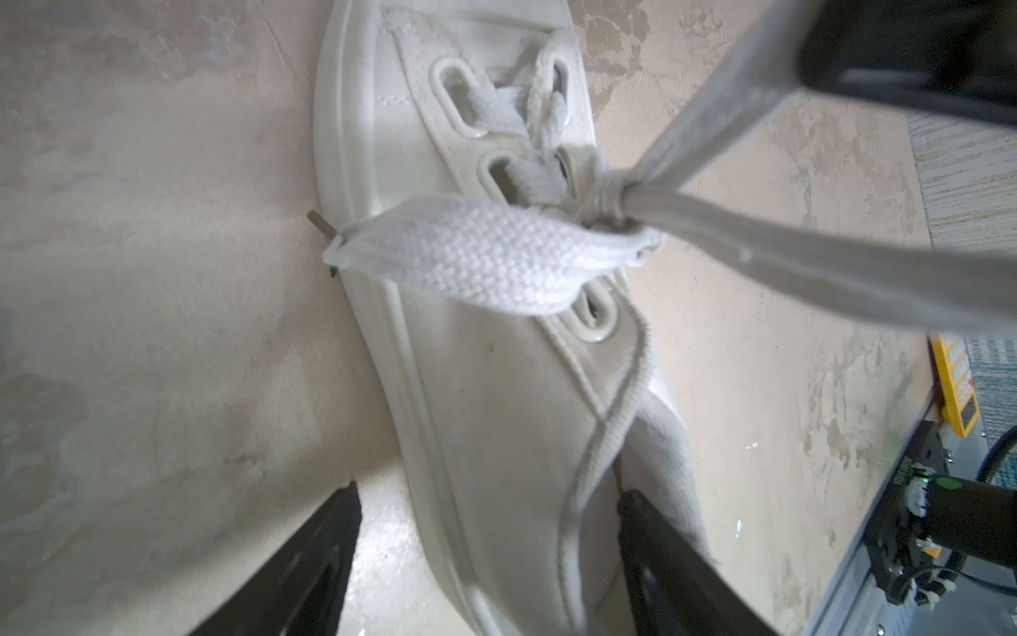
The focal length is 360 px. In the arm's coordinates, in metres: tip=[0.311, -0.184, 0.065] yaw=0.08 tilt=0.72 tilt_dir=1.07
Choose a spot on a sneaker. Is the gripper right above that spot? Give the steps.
Sneaker: pixel (534, 414)
Where the gripper would land: (484, 512)
Offset right in the image ≈ 0.001 m
Offset up in the image ≈ 0.027 m
Image right, in the arm's axes = (cos(yaw), sin(yaw)) = (cos(0.08), sin(0.08)) = (0.997, 0.080)
Image up, in the arm's axes = (-sin(yaw), cos(yaw)) = (-0.080, 0.997)
Move = offset right × image right + offset up × image up = 0.001 × (0.997, 0.080) + 0.027 × (-0.080, 0.997) = (-0.001, 0.027) m
New position = tip + move = (0.311, -0.184) + (-0.001, 0.027) = (0.310, -0.157) m
Length of the move = √((-0.001)² + 0.027²) = 0.027 m
Lined up (within 0.02 m)? 0.027 ≥ 0.02, so no
